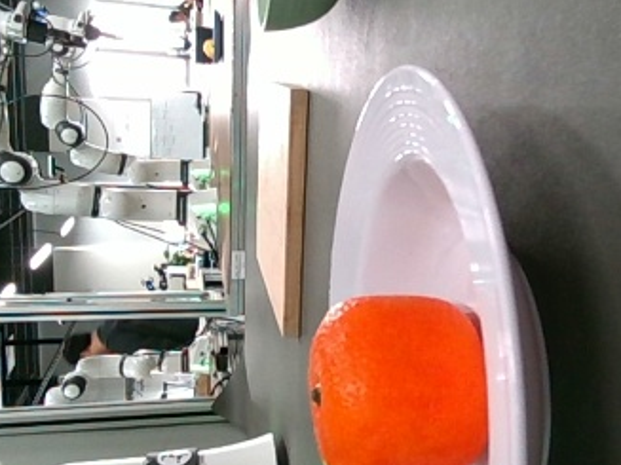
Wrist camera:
### Quick one: depth of the point at (470, 61) in cm? Round it.
Looks like 28 centimeters.

### Find the distance between the point at (502, 359) and the camera. [cm] Round it.
It's about 15 centimeters away.

### Compare the point at (333, 316) with the point at (6, 160): which one is closer to the camera?
That would be the point at (333, 316).

### how far behind the point at (405, 54), depth-wise, is the point at (297, 4) in cm? Round it.
Estimated 10 centimeters.

### Find the depth of the point at (612, 372). [cm] Round it.
Around 18 centimeters.

### Please determine how far apart the point at (333, 316) and the point at (612, 372) are. [cm] Round it.
9 centimeters or so.

